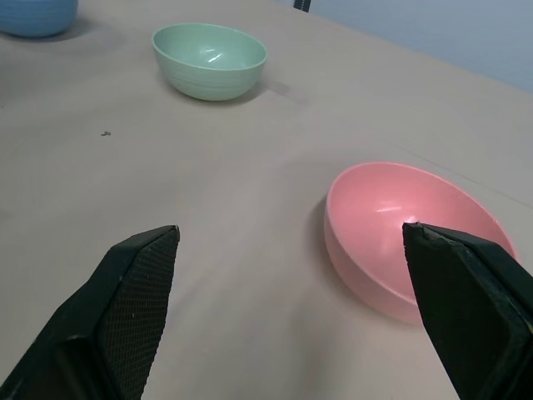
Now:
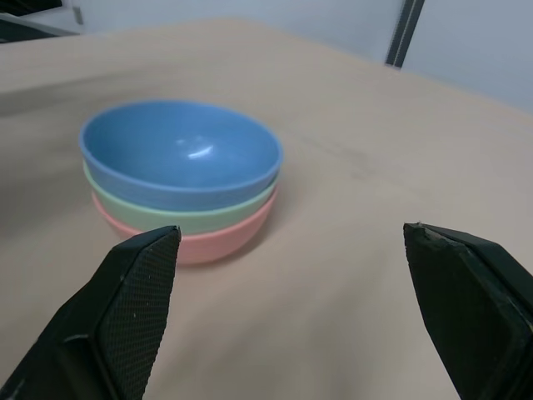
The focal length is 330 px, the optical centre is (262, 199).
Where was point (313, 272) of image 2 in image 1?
[211, 161]
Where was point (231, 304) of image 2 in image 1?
[143, 181]
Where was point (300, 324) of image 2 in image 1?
[198, 190]
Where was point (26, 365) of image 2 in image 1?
on the gripper
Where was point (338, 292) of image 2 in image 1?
[229, 171]
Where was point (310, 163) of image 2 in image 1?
hidden
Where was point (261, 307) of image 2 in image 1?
[168, 181]
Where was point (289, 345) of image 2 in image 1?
[189, 202]
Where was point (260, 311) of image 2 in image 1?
[167, 184]
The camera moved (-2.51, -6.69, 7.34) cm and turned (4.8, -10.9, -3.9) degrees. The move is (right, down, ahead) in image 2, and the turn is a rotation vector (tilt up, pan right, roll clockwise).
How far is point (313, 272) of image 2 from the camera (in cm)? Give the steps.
In image 1: (211, 161)
Lens distortion: small
With the camera's turn undone = (211, 161) rotated by (-4.8, 10.9, 3.9) degrees = (276, 188)
Disparity in y = 188 − 272 = -84 px
Pixels from centre = 188 − 199 = -11 px
Depth = (focal length × move down − pixels from centre × move ahead) ÷ disparity = (330 × (-6.69) − (-11) × 7.34) ÷ (-84) = (-2207.7 − (-80.74)) ÷ (-84) = -2126.96 ÷ (-84) = 25.3 cm
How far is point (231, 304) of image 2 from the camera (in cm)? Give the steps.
In image 1: (143, 181)
Lens distortion: small
With the camera's turn undone = (143, 181) rotated by (-4.8, 10.9, 3.9) degrees = (211, 203)
Disparity in y = 203 − 304 = -101 px
Pixels from centre = 203 − 199 = 4 px
Depth = (focal length × move down − pixels from centre × move ahead) ÷ disparity = (330 × (-6.69) − 4 × 7.34) ÷ (-101) = (-2207.7 − 29.36) ÷ (-101) = -2237.06 ÷ (-101) = 22.1 cm
